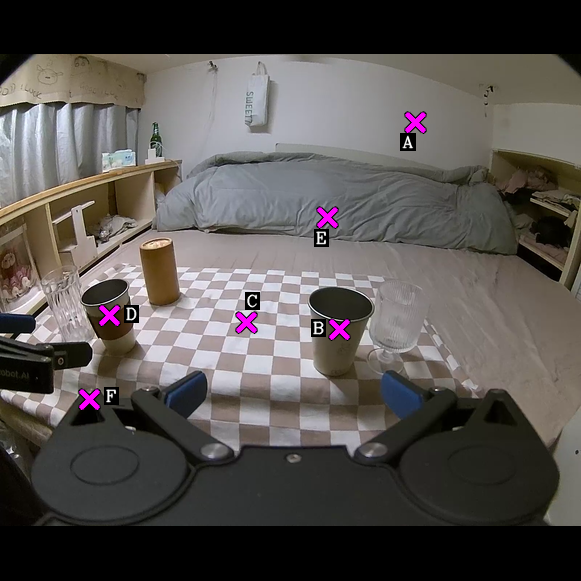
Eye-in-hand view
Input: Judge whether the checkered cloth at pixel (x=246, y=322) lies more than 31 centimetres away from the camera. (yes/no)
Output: yes
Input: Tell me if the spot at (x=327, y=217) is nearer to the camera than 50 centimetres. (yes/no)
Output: no
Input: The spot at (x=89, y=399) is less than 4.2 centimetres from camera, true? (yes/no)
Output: no
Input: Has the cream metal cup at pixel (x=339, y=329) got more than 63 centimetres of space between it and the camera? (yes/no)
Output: no
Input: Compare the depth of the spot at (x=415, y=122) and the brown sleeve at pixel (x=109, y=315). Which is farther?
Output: the spot at (x=415, y=122)
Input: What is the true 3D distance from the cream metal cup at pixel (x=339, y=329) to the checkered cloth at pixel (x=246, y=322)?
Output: 20.2 centimetres
